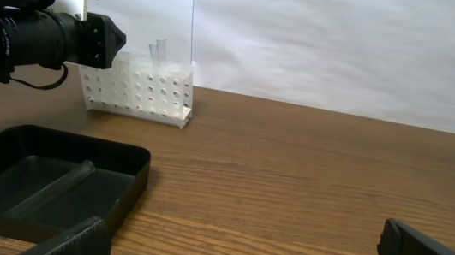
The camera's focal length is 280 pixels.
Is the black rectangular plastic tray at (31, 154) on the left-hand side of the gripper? yep
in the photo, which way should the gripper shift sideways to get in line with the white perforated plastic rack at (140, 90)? left
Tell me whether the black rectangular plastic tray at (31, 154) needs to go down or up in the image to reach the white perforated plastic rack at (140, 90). up
